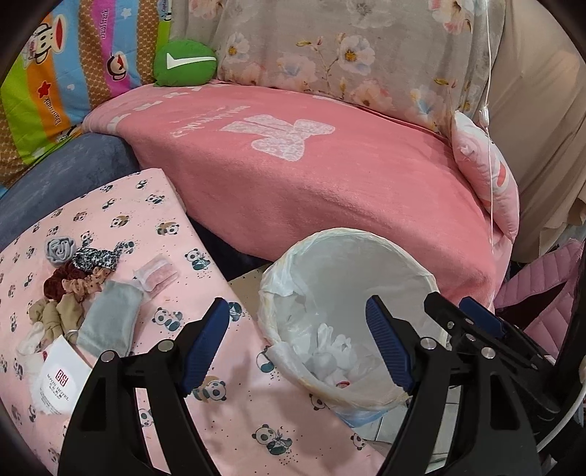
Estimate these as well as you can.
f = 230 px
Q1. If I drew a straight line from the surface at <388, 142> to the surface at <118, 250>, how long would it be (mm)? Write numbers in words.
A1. six hundred seventy-two millimetres

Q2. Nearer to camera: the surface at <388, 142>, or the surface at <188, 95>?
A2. the surface at <388, 142>

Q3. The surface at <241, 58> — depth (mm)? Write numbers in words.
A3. seven hundred ninety-eight millimetres

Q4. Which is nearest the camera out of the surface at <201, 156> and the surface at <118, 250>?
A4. the surface at <118, 250>

